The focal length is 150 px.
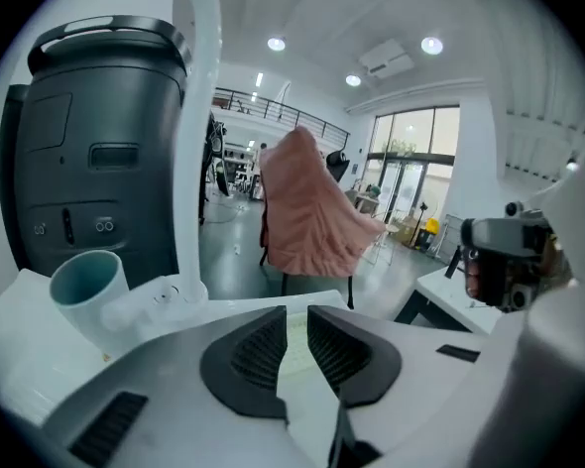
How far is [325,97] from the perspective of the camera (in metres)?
5.092

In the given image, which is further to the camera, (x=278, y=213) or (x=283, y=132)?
(x=283, y=132)

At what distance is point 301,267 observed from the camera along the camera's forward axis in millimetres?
662

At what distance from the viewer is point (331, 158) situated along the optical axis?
1.483m

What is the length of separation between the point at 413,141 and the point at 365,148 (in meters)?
2.121

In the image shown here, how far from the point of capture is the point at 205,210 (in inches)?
88.53

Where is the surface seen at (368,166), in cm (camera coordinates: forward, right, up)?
(560.9, 320.5, 287.6)

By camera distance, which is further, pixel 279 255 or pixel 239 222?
pixel 239 222

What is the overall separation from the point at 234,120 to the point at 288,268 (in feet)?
19.867

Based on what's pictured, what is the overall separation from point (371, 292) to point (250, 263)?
1123 millimetres

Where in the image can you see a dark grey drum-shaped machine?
(93, 150)

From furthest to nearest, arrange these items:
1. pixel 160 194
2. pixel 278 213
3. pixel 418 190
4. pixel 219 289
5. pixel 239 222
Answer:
pixel 418 190, pixel 239 222, pixel 219 289, pixel 278 213, pixel 160 194

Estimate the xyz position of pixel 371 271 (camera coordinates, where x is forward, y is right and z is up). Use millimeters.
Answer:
(1646, 942, -448)

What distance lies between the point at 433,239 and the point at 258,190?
512.3cm

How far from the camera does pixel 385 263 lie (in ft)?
6.453

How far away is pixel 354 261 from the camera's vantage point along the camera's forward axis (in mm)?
833

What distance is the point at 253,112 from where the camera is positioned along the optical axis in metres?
4.794

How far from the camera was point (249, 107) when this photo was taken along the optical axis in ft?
15.445
